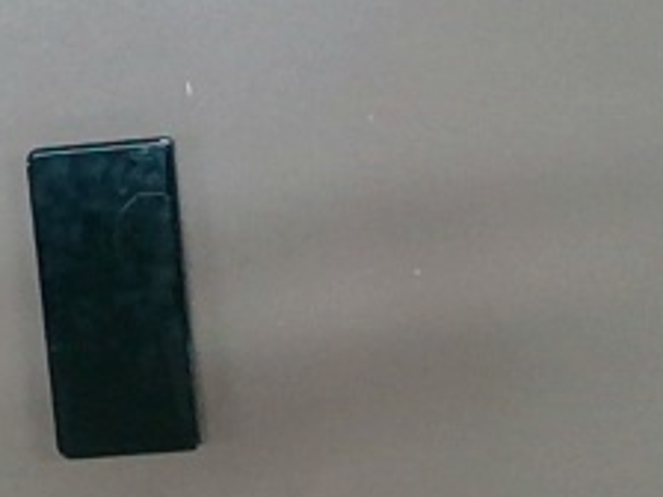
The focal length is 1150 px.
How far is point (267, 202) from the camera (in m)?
0.57
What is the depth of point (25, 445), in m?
0.59
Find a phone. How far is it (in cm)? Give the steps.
Position in the image: (116, 297)
Opposite edges: (99, 142), (129, 454)
Size in the image = √((129 - 99)² + (454 - 142)²) = 313 px
Actual size ≈ 15.8 cm
Distance from the camera = focal length · actual size / size in the image = 1150 · 15.8 / 313 = 58.1 cm
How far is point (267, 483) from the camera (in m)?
0.59
